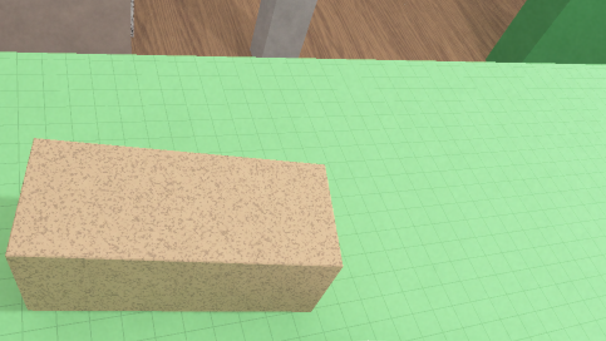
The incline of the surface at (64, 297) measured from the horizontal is 90 deg.
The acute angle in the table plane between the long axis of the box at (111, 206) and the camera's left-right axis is 7 deg.
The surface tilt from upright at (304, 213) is 90 deg.
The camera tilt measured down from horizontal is 47 deg.
